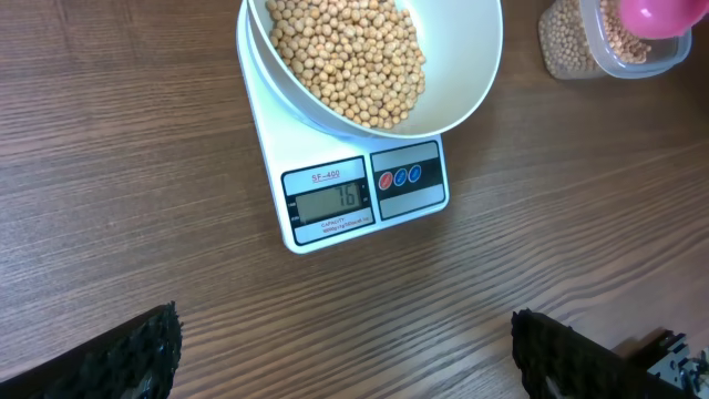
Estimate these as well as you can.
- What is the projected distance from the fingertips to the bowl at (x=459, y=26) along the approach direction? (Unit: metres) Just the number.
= 0.218
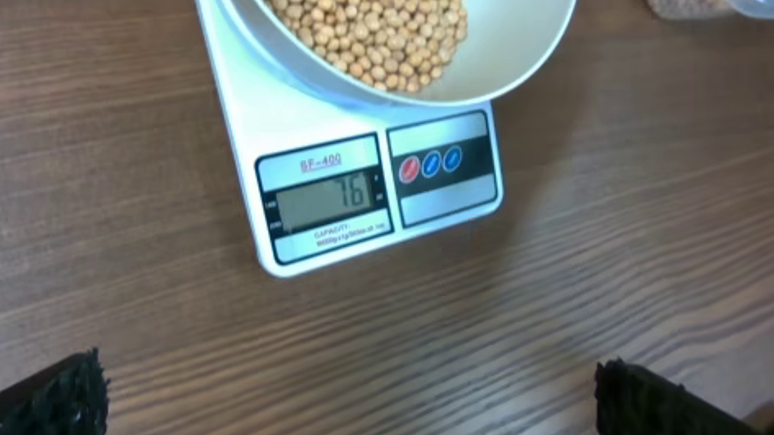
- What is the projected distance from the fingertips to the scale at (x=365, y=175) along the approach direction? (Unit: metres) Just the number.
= 0.185
